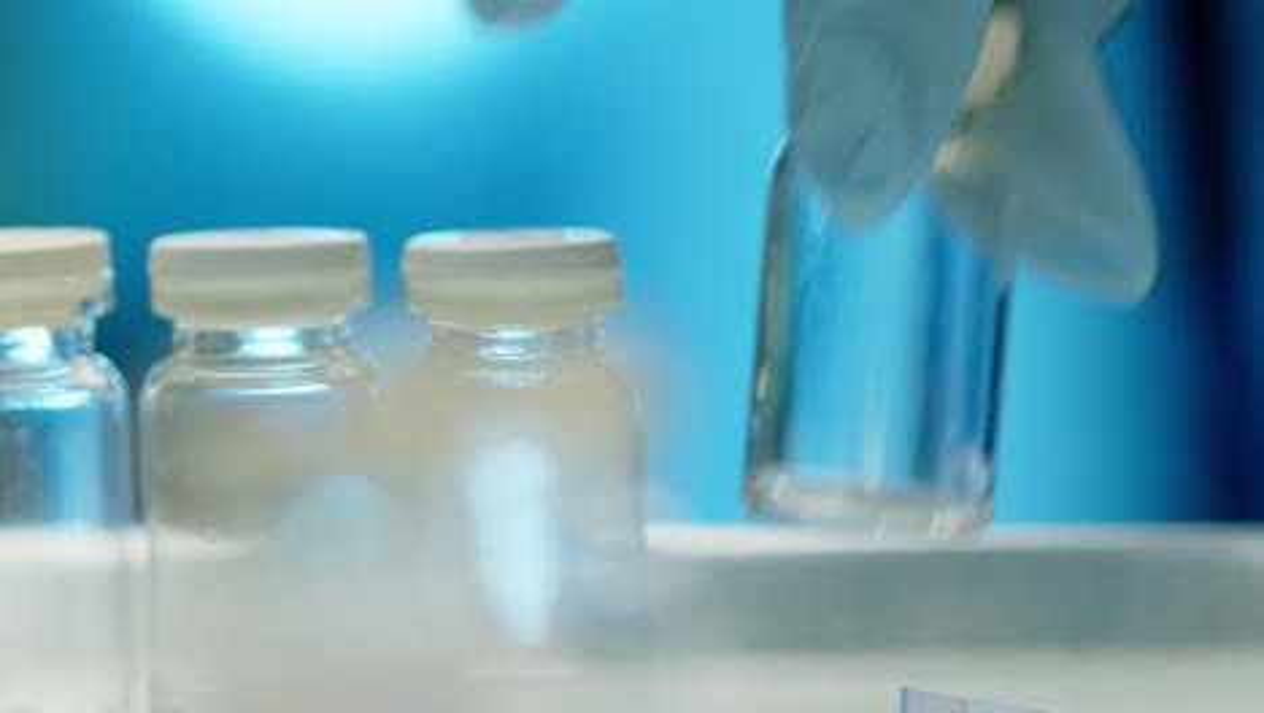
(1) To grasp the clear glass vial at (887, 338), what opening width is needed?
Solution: 2 centimeters
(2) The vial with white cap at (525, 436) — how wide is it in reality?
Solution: 2 centimeters
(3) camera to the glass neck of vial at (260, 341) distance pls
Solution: 24 centimeters
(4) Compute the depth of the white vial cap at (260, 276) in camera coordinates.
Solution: 23 centimeters
